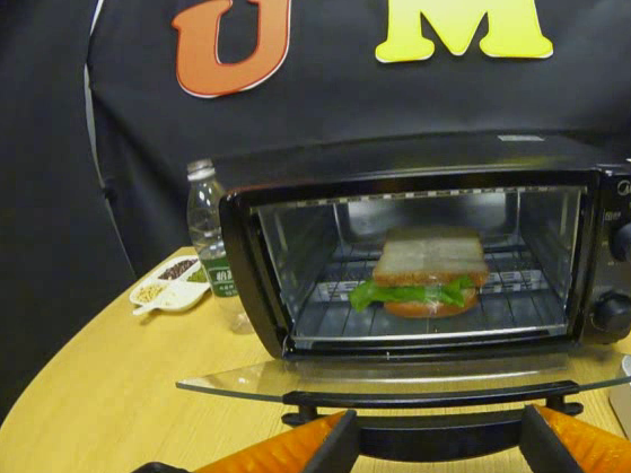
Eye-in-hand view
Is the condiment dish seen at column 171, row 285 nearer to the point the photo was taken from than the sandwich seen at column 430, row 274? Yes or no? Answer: no
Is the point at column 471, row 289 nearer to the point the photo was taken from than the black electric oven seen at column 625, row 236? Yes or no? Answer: no
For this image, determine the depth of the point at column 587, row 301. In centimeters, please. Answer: 20.9 centimeters.
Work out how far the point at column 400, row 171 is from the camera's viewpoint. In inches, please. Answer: 8.8 inches, roughly.
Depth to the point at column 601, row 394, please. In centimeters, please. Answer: 18.8 centimeters or so.
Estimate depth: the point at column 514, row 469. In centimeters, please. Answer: Around 16.2 centimeters.
